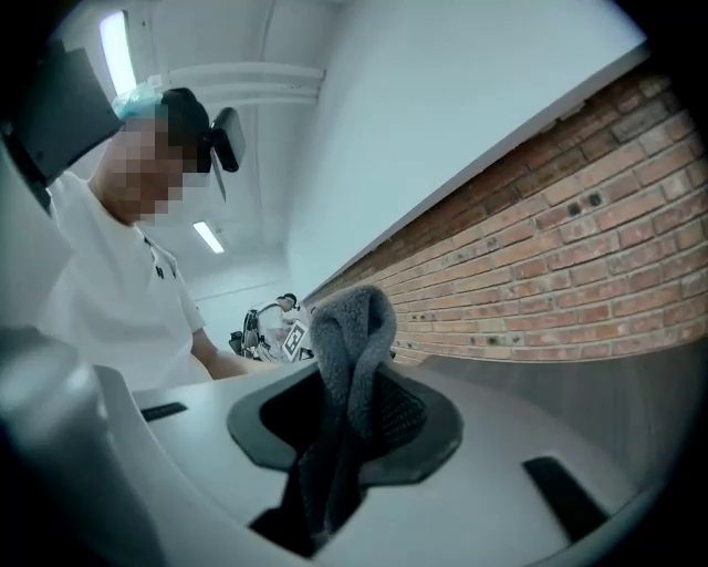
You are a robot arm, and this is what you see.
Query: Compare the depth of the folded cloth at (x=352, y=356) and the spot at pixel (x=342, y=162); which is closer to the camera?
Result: folded cloth at (x=352, y=356)
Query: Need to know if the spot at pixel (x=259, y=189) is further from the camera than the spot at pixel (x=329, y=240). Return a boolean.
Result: true
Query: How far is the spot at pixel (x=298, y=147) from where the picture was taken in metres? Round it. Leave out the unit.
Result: 1.6
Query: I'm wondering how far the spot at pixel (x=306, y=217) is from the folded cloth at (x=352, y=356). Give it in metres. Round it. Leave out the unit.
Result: 1.9
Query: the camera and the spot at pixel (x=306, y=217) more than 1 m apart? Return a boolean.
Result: true
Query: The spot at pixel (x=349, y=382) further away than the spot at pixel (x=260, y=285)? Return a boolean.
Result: false
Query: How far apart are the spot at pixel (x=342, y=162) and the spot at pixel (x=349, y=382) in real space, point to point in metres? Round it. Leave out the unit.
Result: 1.2
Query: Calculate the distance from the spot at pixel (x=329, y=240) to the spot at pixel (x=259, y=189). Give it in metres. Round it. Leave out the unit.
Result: 1.8
